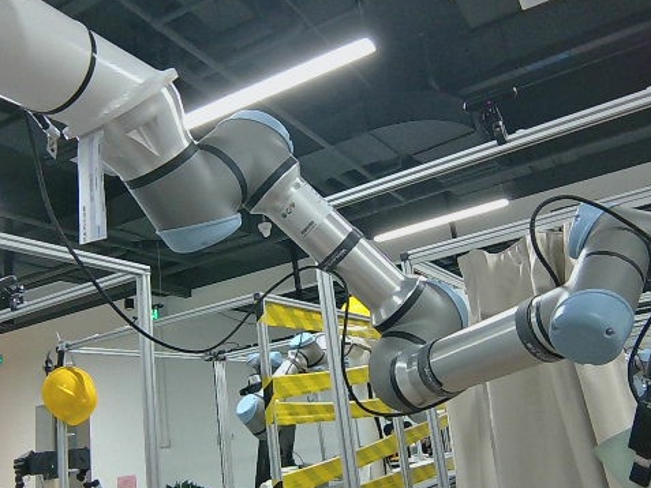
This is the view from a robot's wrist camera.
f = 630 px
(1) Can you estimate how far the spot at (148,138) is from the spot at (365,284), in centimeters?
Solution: ~39.9 centimeters.
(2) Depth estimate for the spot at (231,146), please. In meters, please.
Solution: ~0.962 meters.
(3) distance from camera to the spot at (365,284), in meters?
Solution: ~1.012 meters.
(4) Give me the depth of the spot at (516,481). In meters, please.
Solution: ~1.889 meters.
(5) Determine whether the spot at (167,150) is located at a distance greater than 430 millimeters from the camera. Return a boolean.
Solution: True
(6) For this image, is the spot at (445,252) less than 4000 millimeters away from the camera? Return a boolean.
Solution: True
